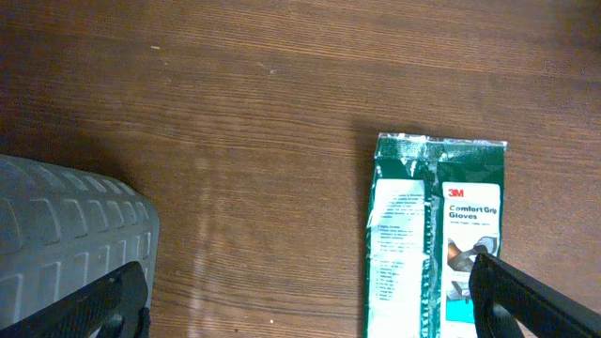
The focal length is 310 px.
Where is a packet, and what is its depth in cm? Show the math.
Position in the image: (435, 212)
Opposite edges: (366, 234), (500, 243)
Size in pixels = √((500 − 366)² + (243 − 234)²) = 134 px
Actual size ≈ 13.1 cm
Depth = focal length × actual size / size in pixels = 310 × 13.1 / 134 = 30.3 cm
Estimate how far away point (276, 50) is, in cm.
32.3
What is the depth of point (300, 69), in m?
0.32
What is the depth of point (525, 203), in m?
0.31
